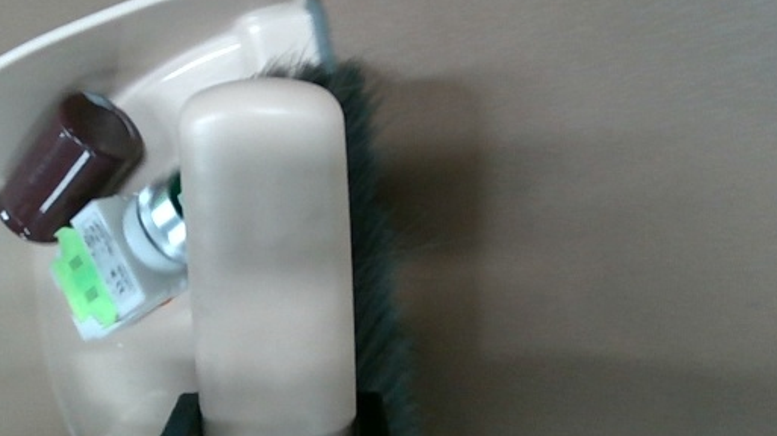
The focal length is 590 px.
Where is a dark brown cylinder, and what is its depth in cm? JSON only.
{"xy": [65, 167], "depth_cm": 18.6}
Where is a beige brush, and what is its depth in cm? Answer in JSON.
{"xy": [270, 236], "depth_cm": 13.0}
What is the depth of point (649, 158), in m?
0.14
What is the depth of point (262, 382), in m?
0.13
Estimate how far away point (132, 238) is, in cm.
18.4
